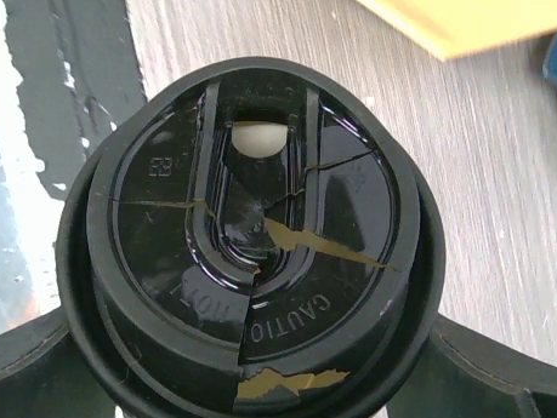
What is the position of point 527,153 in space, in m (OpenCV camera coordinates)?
(0.228, -0.051, 0.444)

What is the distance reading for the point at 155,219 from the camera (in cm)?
9.3

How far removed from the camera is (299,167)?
0.332 ft

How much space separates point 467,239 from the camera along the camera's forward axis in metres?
0.440

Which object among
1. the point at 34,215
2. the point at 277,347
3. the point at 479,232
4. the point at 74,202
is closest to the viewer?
the point at 277,347

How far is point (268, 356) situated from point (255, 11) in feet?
1.273

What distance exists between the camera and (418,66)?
0.431m

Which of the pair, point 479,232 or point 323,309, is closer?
point 323,309

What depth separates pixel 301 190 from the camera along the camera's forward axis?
9.8cm

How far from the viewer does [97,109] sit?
0.401 meters

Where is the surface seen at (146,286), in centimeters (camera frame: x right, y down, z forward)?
(-2.4, 1.4, 8.5)

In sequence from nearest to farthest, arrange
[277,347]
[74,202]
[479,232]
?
1. [277,347]
2. [74,202]
3. [479,232]

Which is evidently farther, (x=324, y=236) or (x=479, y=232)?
(x=479, y=232)

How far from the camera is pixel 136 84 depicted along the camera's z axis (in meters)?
0.404

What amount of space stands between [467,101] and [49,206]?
0.380 meters

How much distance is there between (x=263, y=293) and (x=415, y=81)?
38.9 centimetres

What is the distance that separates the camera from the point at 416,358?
3.62 inches

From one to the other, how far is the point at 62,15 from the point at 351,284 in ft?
1.330

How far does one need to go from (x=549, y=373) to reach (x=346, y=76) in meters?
0.376

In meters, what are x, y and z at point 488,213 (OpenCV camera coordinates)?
(0.192, 0.005, 0.442)

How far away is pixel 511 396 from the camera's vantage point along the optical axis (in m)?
0.064

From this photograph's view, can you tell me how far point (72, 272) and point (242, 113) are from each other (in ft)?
0.167

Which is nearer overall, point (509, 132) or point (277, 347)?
point (277, 347)
